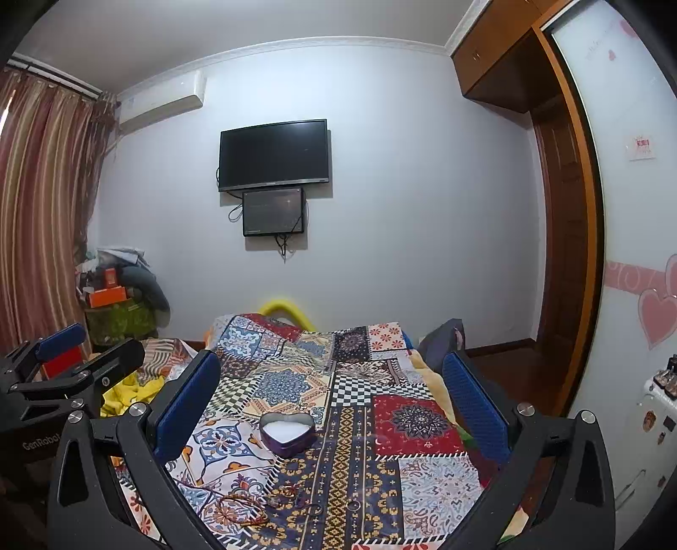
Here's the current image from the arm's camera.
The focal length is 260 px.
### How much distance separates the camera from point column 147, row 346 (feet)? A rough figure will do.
4 feet.

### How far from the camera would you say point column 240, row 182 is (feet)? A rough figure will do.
5 feet.

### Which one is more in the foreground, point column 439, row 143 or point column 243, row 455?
Point column 243, row 455.

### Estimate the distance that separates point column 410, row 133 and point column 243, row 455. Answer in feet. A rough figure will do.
6 feet.

